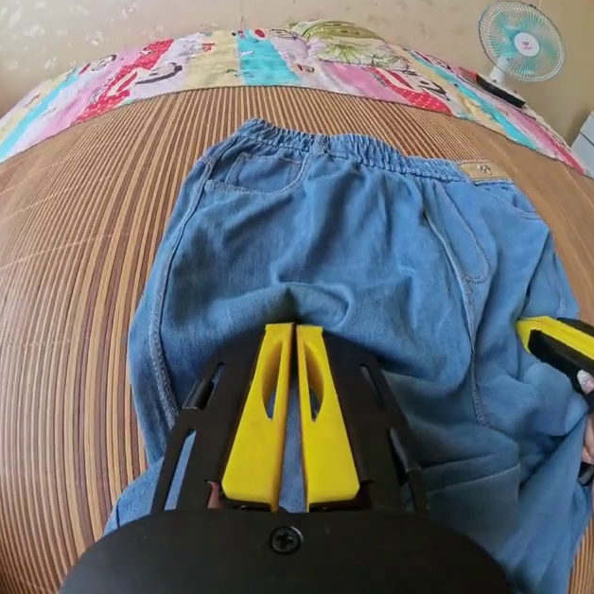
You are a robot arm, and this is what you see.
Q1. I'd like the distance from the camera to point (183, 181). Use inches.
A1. about 9.3 in

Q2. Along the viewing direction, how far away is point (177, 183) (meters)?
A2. about 0.234 m

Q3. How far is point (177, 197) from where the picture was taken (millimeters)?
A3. about 224 mm

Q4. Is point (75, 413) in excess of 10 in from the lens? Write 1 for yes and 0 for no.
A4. 0

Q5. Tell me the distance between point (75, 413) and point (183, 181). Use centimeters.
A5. about 21.9 cm

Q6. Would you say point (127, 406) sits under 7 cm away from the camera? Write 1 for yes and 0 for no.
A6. 0

